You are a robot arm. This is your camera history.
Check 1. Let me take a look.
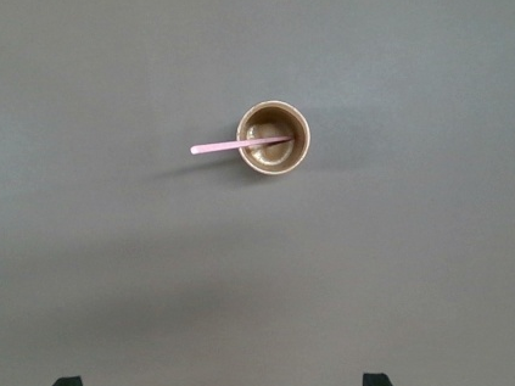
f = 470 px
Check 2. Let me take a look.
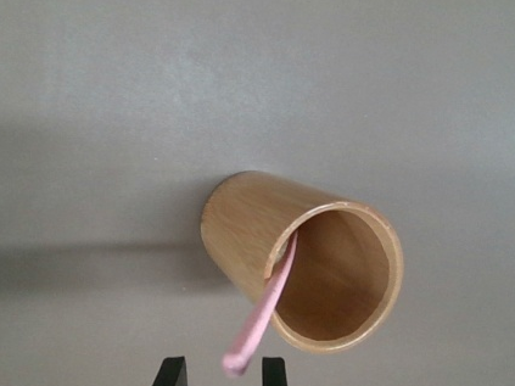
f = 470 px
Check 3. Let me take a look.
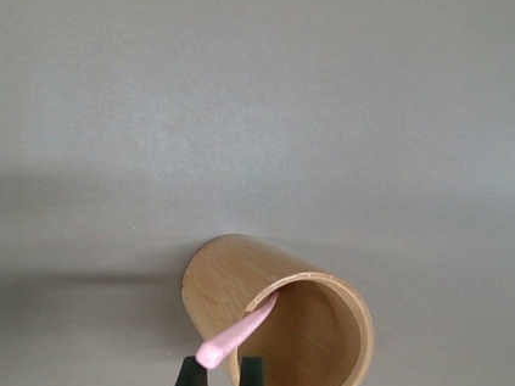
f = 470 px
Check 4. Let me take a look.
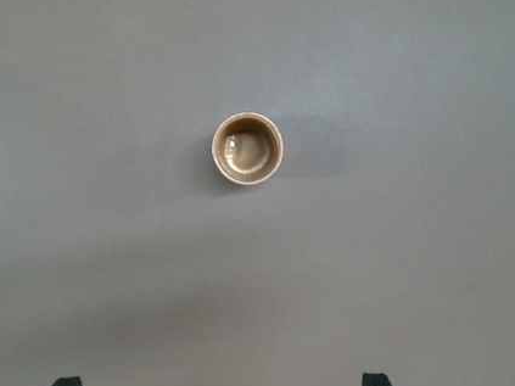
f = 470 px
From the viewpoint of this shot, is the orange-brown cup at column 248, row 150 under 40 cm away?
no
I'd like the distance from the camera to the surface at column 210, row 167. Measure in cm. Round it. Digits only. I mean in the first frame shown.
65
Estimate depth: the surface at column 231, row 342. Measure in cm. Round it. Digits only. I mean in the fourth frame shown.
68
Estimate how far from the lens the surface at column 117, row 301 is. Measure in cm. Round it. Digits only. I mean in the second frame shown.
33
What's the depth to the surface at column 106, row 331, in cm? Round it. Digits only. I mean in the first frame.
67
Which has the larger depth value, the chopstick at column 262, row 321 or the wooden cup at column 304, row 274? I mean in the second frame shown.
wooden cup
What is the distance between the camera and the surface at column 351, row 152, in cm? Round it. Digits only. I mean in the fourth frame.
65
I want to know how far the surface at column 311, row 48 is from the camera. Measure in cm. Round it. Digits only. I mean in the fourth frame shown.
64
